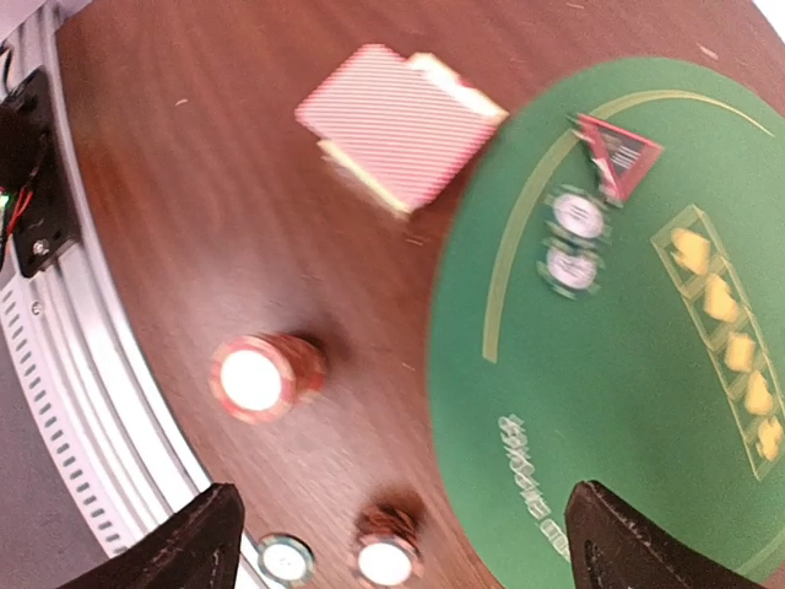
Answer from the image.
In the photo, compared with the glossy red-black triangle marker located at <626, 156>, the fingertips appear lower.
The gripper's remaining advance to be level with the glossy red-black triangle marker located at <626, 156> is 193 millimeters.
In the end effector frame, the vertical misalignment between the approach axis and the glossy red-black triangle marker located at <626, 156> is 74 millimeters up.
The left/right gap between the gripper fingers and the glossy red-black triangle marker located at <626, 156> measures 149 millimeters right.
